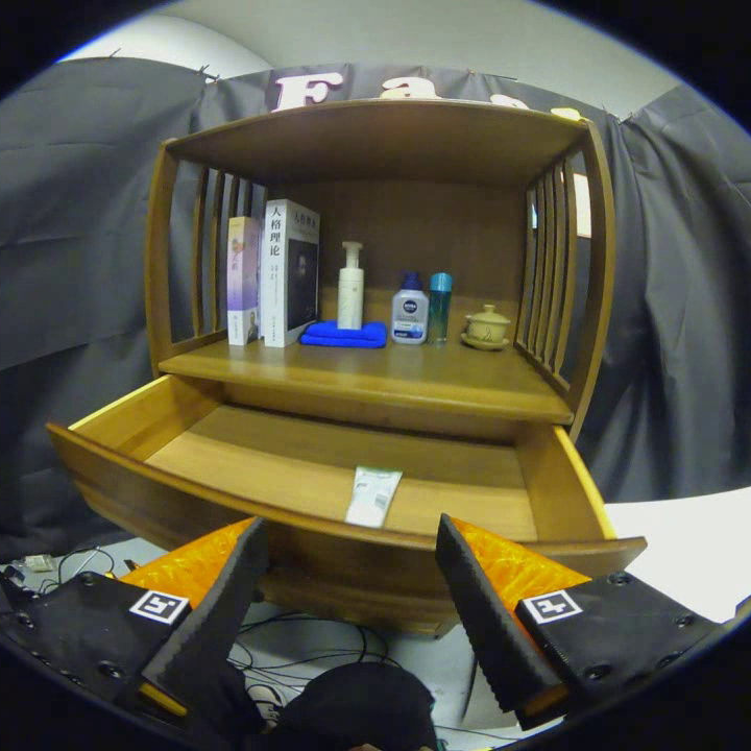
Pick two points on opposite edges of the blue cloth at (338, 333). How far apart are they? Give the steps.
Real size ≈ 13.3 cm
Endpoints: (304, 333), (386, 335)
Size in pixels = sqrt((386 - 304)^2 + (335 - 333)^2) = 82 px
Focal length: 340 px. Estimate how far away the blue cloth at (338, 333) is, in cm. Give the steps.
Depth = focal length * real size / size in pixels = 340 * 13.3 / 82 = 55.1 cm
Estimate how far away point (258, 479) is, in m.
0.372
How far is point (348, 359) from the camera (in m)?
0.467
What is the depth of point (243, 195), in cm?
53.6
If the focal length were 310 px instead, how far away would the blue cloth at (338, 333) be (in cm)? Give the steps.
Depth = focal length * real size / size in pixels = 310 * 13.3 / 82 = 50.3 cm
